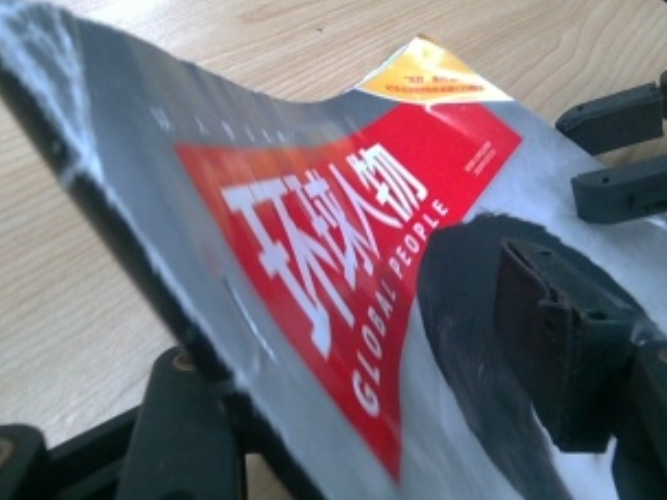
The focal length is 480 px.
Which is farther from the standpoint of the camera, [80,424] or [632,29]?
[632,29]

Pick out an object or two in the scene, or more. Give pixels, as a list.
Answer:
- magazine (352, 240)

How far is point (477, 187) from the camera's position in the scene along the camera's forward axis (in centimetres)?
18.2

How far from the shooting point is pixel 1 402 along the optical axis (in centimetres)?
11.7

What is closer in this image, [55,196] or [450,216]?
[55,196]

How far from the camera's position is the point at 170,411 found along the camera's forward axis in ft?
0.202

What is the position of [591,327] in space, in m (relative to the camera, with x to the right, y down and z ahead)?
(0.037, 0.011, 0.067)

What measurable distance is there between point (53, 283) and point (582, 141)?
203 millimetres

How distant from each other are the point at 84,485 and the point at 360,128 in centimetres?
14.8

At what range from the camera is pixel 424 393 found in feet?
0.421

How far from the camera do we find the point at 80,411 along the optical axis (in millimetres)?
119

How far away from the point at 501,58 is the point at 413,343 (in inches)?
6.81

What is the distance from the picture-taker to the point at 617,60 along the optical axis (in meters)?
0.268

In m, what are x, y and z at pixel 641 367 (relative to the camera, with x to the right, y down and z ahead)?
(0.042, 0.016, 0.063)

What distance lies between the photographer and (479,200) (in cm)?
17.9

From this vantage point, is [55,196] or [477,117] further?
[477,117]

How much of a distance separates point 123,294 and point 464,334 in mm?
98

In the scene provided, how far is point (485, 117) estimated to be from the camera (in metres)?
0.201
